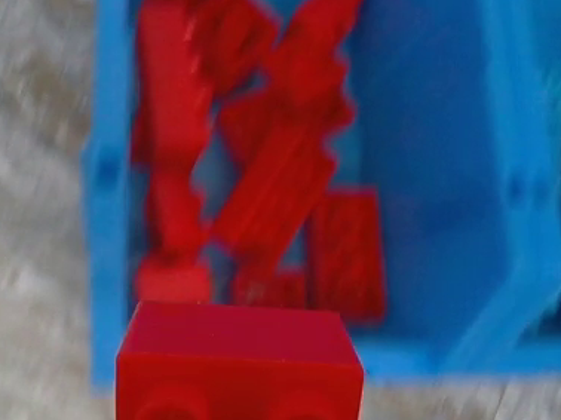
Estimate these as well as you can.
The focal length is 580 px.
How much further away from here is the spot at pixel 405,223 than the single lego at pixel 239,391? I'd say 204 mm.
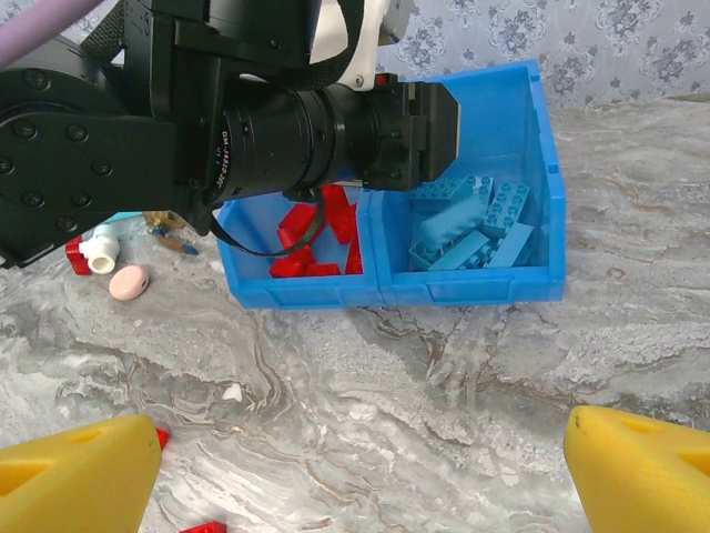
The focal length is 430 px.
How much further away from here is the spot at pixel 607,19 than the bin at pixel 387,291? I'd say 98 mm.
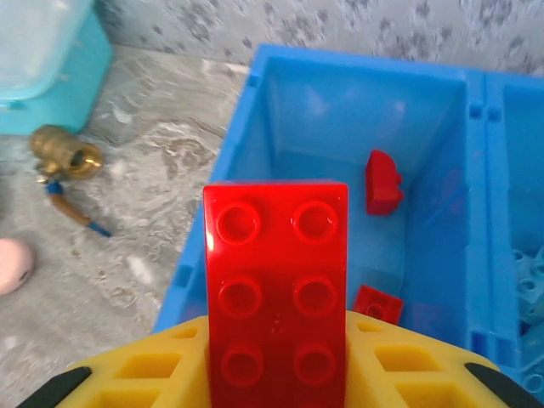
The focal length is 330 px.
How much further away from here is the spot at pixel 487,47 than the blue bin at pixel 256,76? I'd say 80 mm.
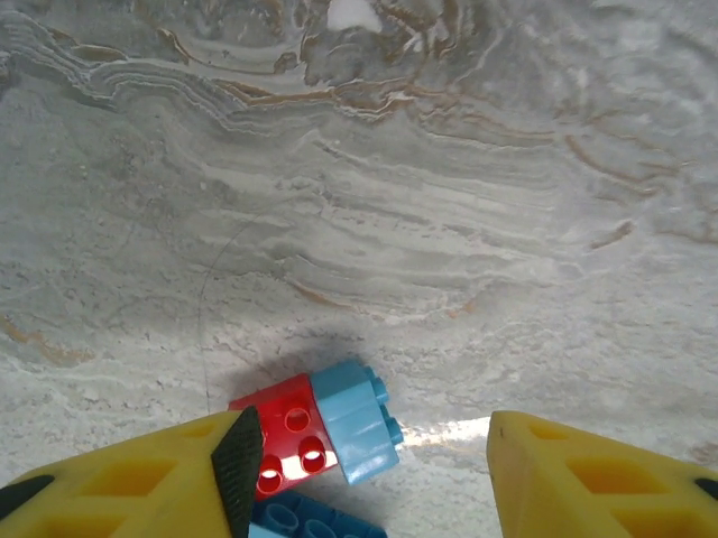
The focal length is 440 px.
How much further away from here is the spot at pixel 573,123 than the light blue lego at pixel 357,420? I'd say 48 mm.
